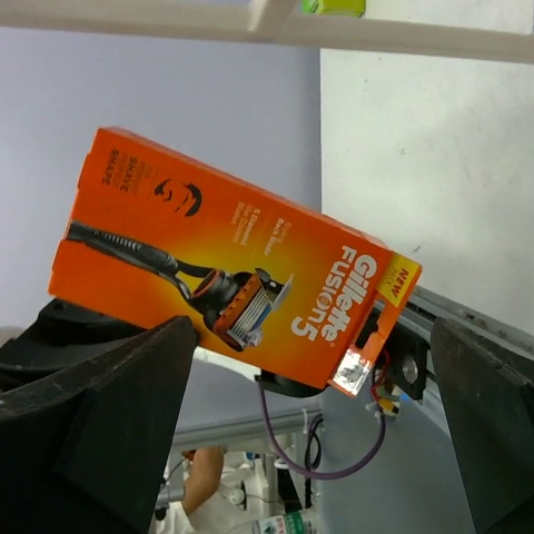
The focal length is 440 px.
the orange box physical width:
98 mm.
longest side of the orange box:
193 mm.
